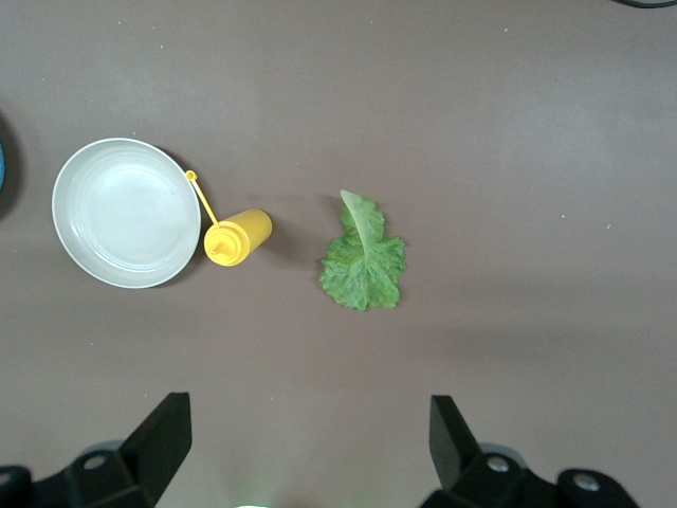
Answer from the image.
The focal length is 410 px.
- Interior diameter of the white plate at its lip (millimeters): 184
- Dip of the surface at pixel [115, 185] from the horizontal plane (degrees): 2
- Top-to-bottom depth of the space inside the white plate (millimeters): 19
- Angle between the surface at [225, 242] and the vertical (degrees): 81
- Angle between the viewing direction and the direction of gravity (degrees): 11
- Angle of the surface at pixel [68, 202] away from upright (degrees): 58
